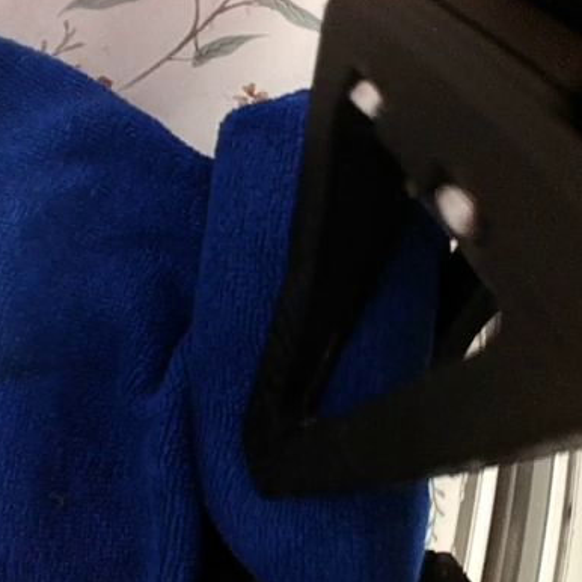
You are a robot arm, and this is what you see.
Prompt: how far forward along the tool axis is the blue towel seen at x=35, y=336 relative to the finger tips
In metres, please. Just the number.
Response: 0.018

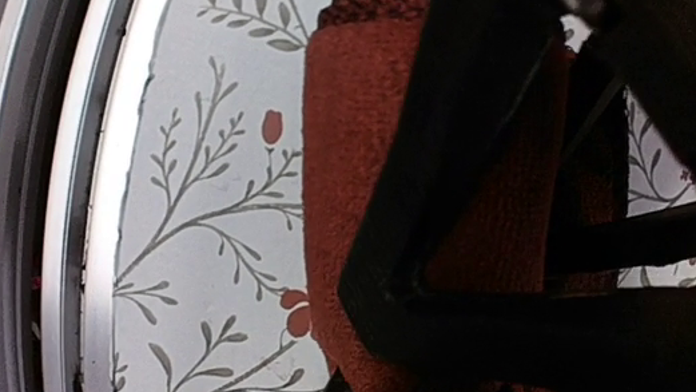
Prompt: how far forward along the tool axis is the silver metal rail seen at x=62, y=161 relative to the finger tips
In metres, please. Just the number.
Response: 0.041

